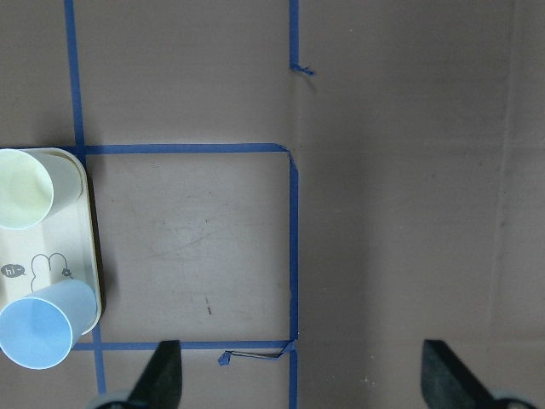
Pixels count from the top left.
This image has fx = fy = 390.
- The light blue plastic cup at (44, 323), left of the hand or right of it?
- left
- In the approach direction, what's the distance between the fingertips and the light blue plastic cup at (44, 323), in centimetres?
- approx. 27.7 cm
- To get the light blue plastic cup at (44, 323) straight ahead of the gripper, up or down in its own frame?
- down
